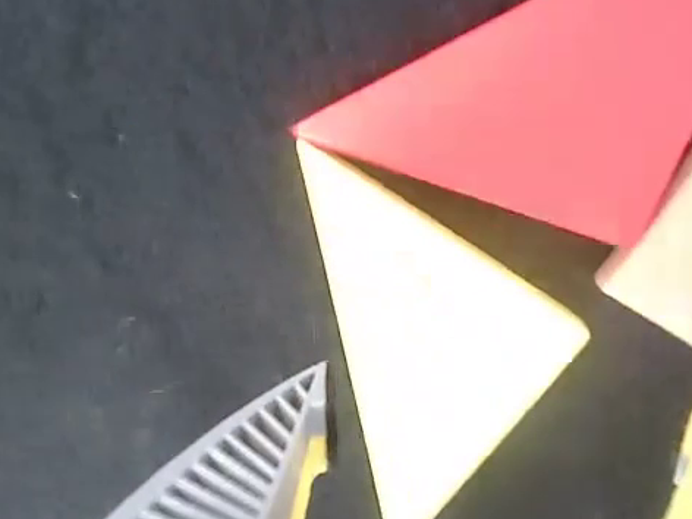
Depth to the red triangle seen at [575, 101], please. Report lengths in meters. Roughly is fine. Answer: 0.12 m
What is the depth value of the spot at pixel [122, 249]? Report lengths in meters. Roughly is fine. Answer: 0.14 m
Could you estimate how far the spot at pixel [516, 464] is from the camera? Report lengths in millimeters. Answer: 144 mm
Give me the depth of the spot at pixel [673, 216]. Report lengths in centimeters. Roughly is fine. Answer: 12 cm
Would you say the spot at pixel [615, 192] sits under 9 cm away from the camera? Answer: no
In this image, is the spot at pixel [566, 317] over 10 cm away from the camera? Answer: yes
